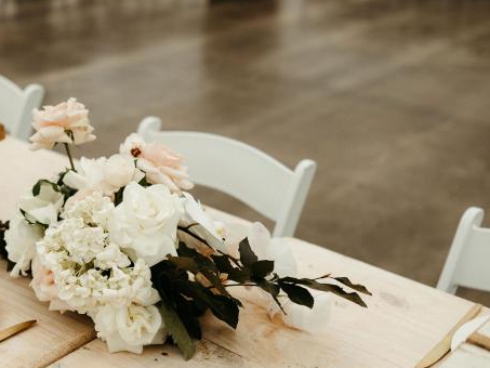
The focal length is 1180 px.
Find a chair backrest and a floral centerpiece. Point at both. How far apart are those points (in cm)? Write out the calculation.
Chair backrest: pixel (241, 173), depth ~ 238.0 cm
Floral centerpiece: pixel (136, 245), depth ~ 172.5 cm
Difference across the image ~ 26.1 cm
Depth difference = 238.0 - 172.5 = 65.5 cm
Distance = sqrt(difference across the image**2 + depth difference**2) = sqrt(26.1**2 + 65.5**2) = 70.5 cm
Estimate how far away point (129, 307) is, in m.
1.773
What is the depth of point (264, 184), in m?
2.321
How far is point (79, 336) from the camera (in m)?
1.850
